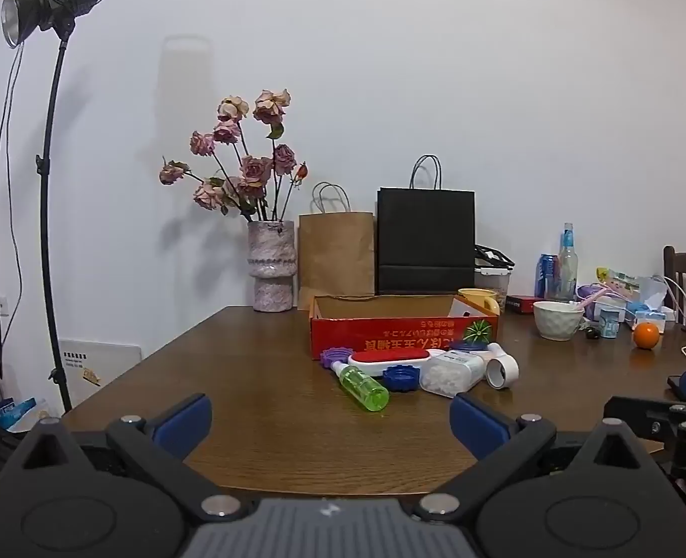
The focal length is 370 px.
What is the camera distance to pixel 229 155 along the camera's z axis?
1.032 meters

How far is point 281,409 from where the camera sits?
1.421ft

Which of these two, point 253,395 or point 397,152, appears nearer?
point 253,395

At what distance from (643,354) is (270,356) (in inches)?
29.79

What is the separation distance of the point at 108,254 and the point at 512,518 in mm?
1340

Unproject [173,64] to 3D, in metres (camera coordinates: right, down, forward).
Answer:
(-0.557, -0.727, 1.010)

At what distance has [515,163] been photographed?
1.010 metres

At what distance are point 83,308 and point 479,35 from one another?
65.02 inches

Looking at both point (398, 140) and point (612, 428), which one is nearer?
point (612, 428)

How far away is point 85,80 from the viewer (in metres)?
1.019

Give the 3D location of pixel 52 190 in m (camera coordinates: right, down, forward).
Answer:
(-1.091, -0.358, 1.075)

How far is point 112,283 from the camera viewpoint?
1108 millimetres

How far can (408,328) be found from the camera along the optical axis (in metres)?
0.614

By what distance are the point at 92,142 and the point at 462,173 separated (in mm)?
1247

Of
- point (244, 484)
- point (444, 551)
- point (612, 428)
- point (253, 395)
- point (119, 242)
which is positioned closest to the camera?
point (444, 551)

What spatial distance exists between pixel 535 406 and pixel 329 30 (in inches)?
44.55

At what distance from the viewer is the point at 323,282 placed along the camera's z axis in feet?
3.311

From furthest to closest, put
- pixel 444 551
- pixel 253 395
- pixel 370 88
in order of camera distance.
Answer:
pixel 370 88
pixel 253 395
pixel 444 551

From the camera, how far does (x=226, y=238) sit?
1.077 meters

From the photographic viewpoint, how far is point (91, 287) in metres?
1.112

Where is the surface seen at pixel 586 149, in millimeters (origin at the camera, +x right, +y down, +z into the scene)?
(798, -436, 986)

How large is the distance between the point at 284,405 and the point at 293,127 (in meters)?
0.840

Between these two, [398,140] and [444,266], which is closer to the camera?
[444,266]
